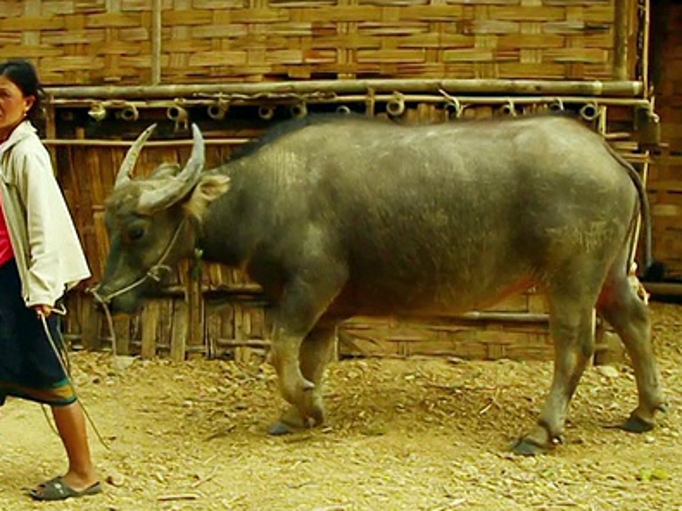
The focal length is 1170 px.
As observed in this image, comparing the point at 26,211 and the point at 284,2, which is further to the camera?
the point at 284,2

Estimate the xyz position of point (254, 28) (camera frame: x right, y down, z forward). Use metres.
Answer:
(-0.54, -1.43, 7.36)

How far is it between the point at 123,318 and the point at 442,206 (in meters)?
2.86

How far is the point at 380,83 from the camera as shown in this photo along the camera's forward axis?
7.16 meters

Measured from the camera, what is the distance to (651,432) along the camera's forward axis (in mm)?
6115

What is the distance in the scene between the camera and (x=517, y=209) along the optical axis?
5.78 metres

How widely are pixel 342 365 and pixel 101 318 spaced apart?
170 centimetres

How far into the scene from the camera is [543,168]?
5.74m

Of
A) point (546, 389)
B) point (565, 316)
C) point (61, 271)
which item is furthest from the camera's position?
point (546, 389)

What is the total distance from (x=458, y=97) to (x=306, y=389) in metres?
2.24

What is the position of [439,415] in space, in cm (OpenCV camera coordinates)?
(53, 86, 638)

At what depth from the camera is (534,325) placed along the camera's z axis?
7.36m

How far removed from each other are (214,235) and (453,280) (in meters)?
1.23

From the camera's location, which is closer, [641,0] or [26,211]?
[26,211]

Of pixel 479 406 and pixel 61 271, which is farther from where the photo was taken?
pixel 479 406

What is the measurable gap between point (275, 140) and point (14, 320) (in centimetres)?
191

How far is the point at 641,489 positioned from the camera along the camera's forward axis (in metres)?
5.16

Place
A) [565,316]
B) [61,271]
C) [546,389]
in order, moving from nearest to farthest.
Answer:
1. [61,271]
2. [565,316]
3. [546,389]

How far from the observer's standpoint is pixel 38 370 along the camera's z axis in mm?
4741

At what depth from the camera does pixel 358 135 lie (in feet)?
20.0

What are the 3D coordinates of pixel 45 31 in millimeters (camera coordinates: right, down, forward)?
(-1931, -1463, 7587)

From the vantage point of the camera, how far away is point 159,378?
7308mm

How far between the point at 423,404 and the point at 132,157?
2118mm
